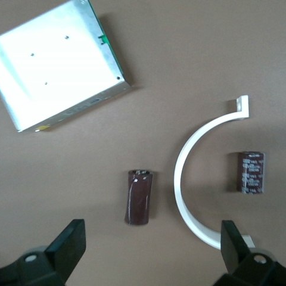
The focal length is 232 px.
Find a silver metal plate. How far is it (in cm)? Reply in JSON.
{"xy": [52, 65], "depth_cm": 24.5}
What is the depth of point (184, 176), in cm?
29.0
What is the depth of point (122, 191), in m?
0.29
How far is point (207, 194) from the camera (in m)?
0.29
